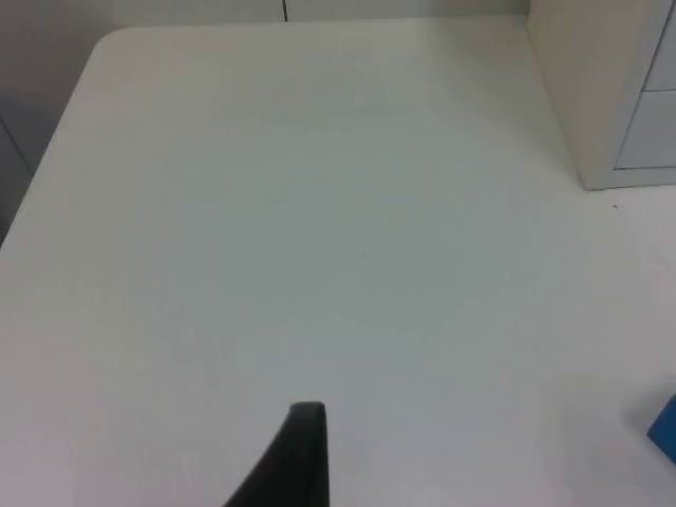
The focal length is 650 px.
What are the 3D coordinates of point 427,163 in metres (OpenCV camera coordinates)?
(0.076, -0.092, 0.583)

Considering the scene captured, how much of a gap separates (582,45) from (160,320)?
1.331 feet

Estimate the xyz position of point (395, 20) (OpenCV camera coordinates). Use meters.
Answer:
(0.061, -0.278, 0.741)

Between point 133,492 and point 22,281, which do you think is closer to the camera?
point 133,492

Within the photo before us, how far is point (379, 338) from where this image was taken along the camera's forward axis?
46.3cm

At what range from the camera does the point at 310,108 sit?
64.2 centimetres

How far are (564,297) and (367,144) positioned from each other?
23.2 centimetres

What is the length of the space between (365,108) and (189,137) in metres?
0.173

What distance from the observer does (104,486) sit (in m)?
0.401

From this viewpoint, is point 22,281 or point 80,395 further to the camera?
point 22,281

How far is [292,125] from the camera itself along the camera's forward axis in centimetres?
62.6

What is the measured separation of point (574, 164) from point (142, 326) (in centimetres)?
38.7

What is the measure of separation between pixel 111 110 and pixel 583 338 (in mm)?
491

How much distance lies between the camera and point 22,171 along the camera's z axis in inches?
36.28

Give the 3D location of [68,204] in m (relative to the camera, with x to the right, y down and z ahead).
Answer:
(-0.237, -0.053, 0.566)

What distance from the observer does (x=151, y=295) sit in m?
0.497

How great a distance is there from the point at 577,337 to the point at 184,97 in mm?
443

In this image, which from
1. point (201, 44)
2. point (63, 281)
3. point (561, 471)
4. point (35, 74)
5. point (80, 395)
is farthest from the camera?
point (35, 74)

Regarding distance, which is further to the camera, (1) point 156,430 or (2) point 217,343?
(2) point 217,343

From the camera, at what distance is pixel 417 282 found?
0.494 meters

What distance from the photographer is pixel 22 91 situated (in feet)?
2.681

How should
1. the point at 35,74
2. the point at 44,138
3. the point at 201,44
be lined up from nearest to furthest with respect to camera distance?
the point at 201,44 → the point at 35,74 → the point at 44,138

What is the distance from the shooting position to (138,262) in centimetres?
51.9
